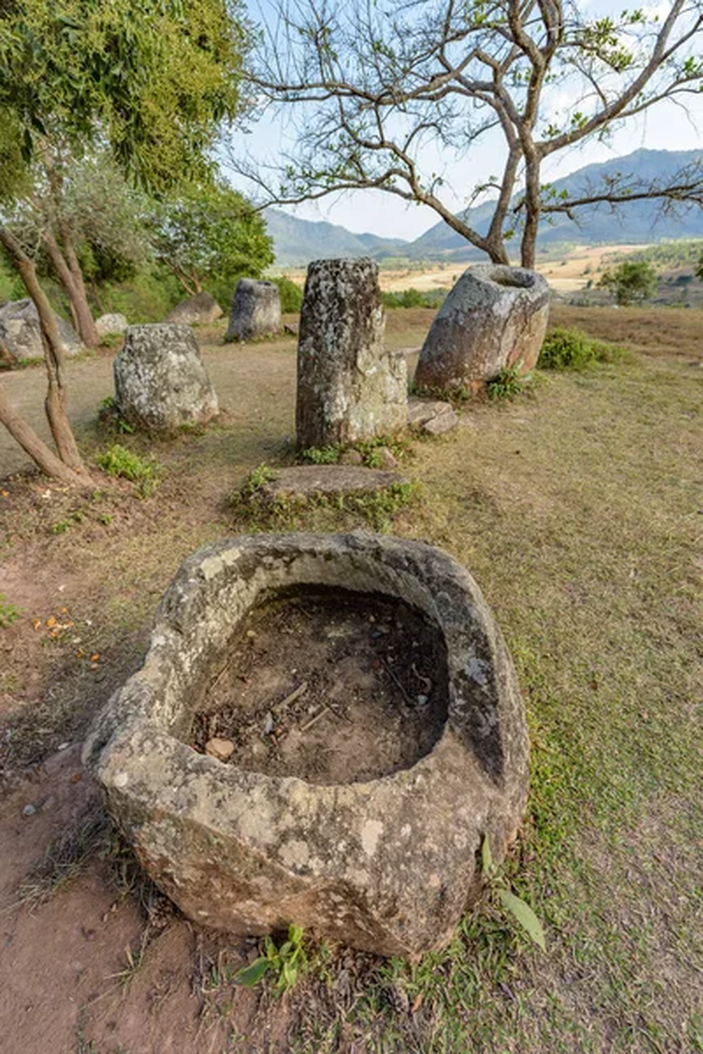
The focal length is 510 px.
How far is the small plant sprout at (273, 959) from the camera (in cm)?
149.9
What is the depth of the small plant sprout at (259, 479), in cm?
448.8
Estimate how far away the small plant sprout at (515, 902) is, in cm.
157.5
